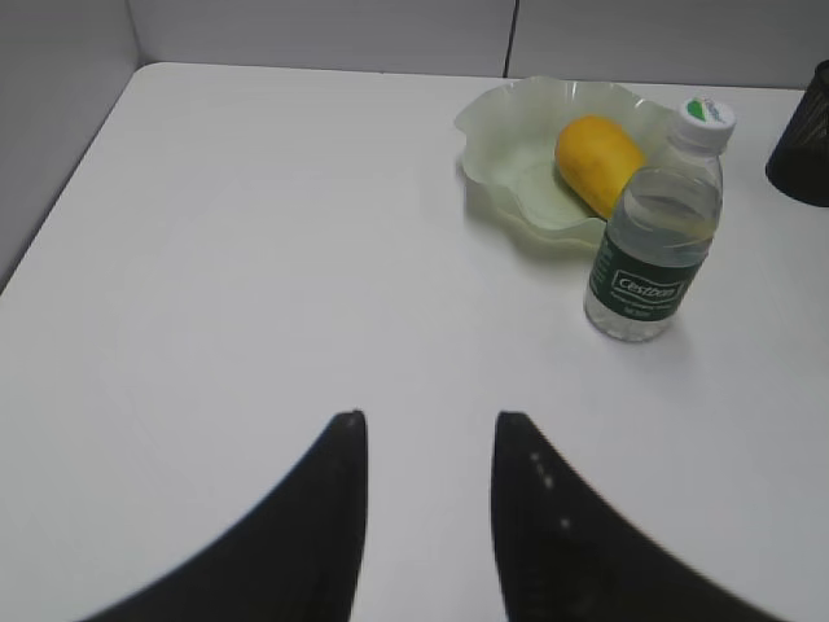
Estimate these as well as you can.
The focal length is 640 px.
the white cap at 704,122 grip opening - 30 mm
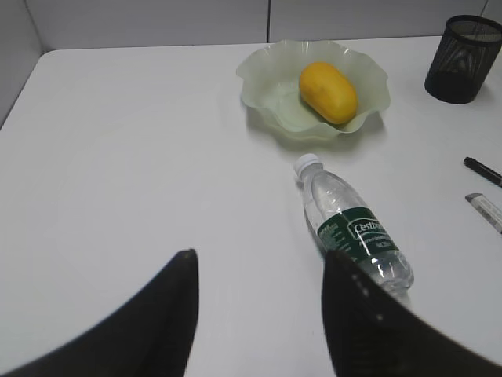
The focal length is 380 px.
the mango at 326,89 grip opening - 59 mm
